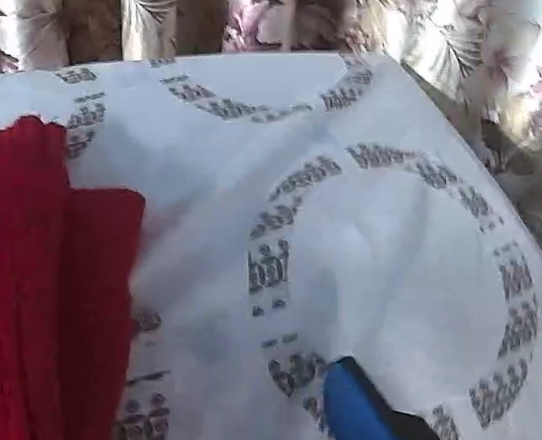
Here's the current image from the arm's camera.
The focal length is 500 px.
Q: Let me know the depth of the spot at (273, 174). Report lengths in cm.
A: ~26.0cm
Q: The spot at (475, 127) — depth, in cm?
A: ~45.3cm
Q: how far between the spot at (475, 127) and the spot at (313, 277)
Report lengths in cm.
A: ~31.6cm
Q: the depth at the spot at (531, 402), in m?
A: ~0.198m
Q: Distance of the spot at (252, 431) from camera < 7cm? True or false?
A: false
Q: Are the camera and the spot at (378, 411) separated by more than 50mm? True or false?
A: true
